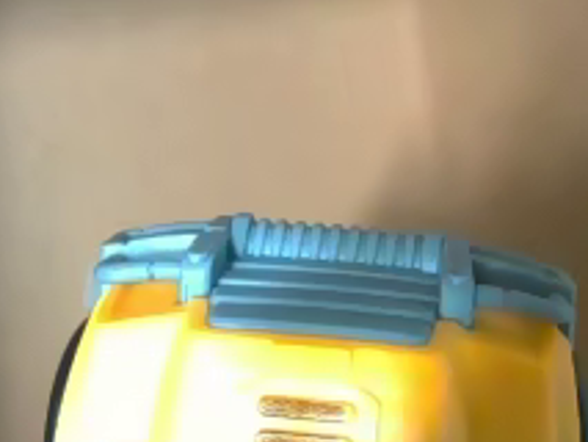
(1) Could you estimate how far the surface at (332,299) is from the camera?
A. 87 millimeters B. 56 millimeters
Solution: A
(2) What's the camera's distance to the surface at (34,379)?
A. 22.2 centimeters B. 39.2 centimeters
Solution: A
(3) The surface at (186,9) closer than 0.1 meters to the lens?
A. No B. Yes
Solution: A
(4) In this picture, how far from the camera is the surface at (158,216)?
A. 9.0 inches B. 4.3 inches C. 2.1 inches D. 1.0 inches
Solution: A
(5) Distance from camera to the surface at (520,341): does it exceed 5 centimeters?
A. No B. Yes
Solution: B
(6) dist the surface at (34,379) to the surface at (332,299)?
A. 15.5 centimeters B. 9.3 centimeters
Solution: A
